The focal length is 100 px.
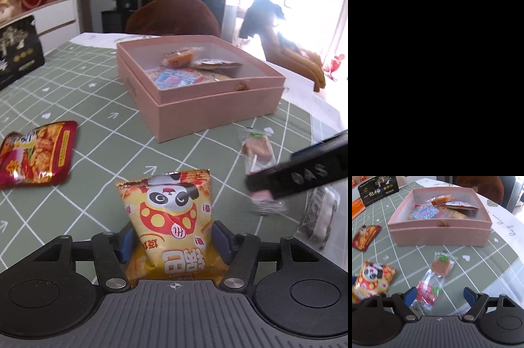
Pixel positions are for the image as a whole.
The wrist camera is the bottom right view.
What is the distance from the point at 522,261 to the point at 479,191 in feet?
2.617

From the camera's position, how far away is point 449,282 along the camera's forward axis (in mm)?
170

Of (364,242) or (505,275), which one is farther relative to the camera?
(364,242)

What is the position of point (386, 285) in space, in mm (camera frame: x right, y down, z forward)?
(-97, 44, 164)

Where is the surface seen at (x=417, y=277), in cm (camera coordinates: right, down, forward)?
(-3.7, 2.8, 17.9)

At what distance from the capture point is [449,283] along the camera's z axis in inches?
6.67

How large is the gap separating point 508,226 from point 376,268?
36.5cm

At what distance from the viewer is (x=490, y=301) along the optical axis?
78 mm

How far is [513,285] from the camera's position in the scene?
0.506ft

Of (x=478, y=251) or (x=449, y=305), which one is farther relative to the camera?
(x=478, y=251)

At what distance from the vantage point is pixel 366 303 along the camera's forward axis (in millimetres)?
62

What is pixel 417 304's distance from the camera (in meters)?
0.155

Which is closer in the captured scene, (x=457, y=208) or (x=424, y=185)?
(x=457, y=208)

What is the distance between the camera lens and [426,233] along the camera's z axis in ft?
0.593

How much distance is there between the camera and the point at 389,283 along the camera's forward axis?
0.175 meters

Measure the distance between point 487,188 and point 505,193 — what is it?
116.4cm

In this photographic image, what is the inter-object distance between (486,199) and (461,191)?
12.5 centimetres

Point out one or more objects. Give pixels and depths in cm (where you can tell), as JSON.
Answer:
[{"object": "green grid-patterned worktop", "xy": [406, 255], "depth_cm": 20.5}, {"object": "black printed gift box", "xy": [379, 192], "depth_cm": 38.8}, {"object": "blue-and-white packet", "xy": [425, 212], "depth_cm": 23.6}, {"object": "orange box", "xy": [352, 211]}]
